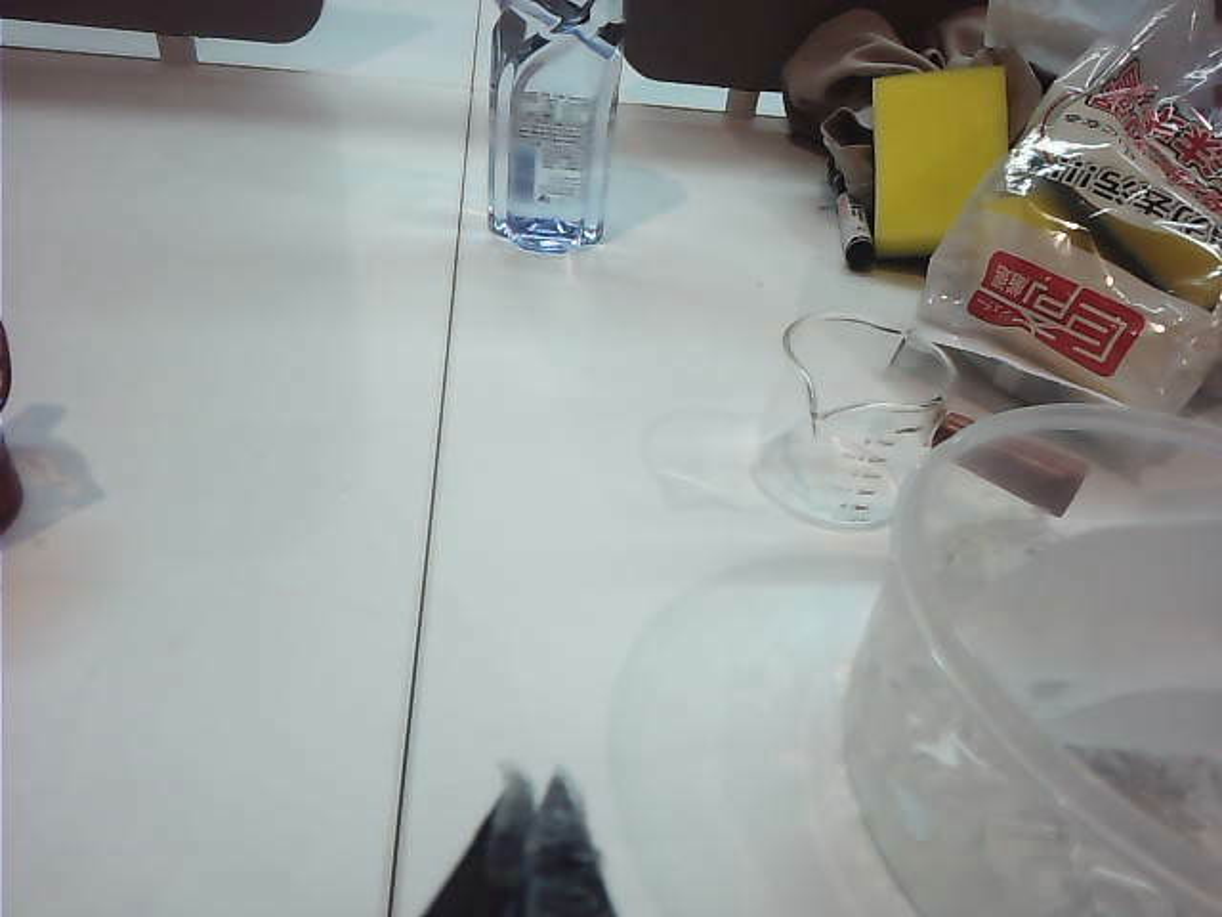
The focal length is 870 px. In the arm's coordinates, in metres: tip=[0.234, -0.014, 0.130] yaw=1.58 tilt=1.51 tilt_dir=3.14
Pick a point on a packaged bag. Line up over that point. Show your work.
Packaged bag: at (1075, 276)
Spot straight below the gripper: below the image
Error right in the image ≈ 0.186 m
Error up in the image ≈ 0.266 m
Image right, in the arm's axes = (cos(yaw), sin(yaw)) = (cos(1.58), sin(1.58)) = (-0.009, 1.000)
Image up, in the arm's axes = (-sin(yaw), cos(yaw)) = (-1.000, -0.009)
Move = error right * image right + error up * image up = 0.186 * (-0.009, 1.000) + 0.266 * (-1.000, -0.009) = (-0.268, 0.184) m
Target = tip + move = (0.234, -0.014) + (-0.268, 0.184) = (-0.034, 0.170) m
Distance to move = sqrt((-0.268)^2 + 0.184^2) = 0.325 m
Lined up to begin with (within 0.02 m)? 0.325 >= 0.02, so no
